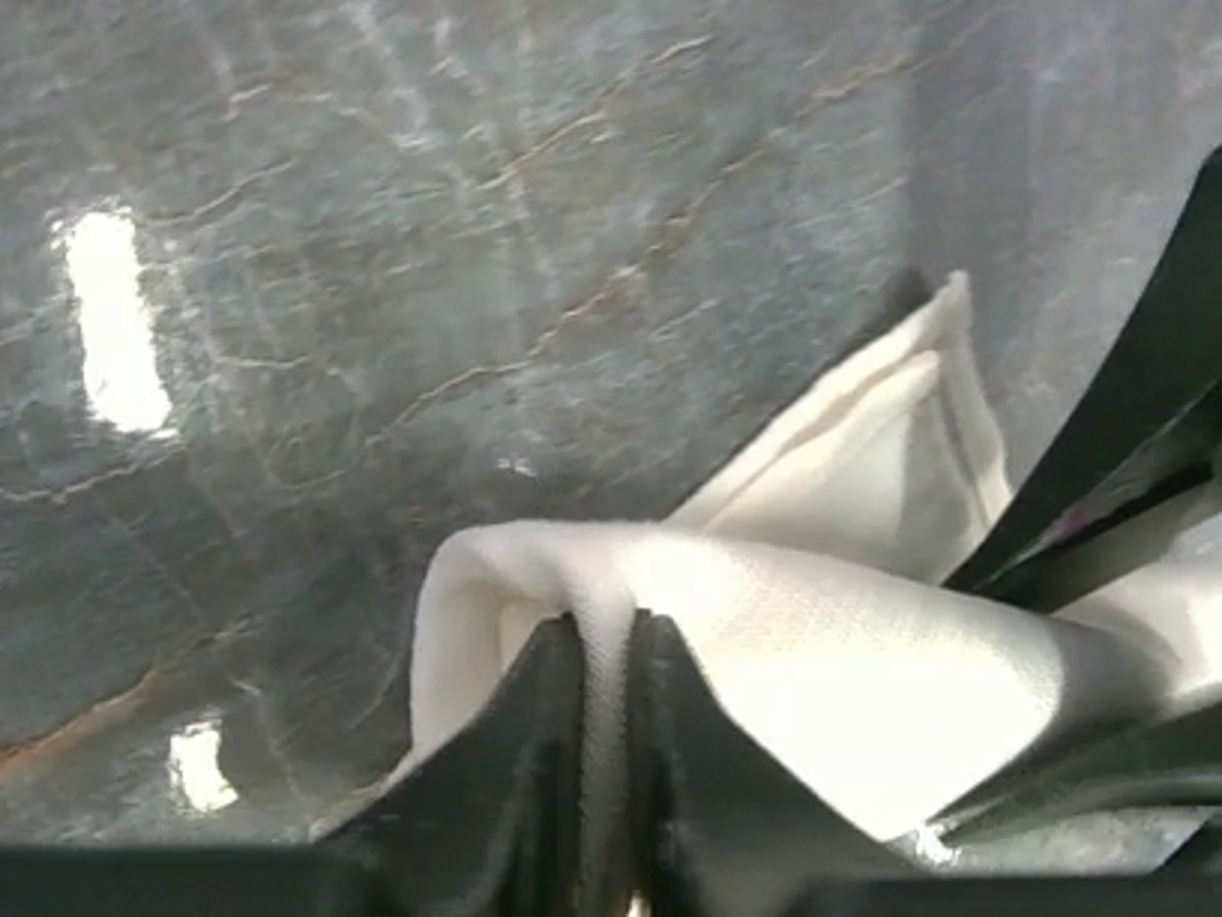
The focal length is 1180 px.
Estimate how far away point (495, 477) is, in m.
0.164
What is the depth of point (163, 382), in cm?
13.0
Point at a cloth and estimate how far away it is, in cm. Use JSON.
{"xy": [891, 687], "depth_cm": 18.0}
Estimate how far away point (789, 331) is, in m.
0.198
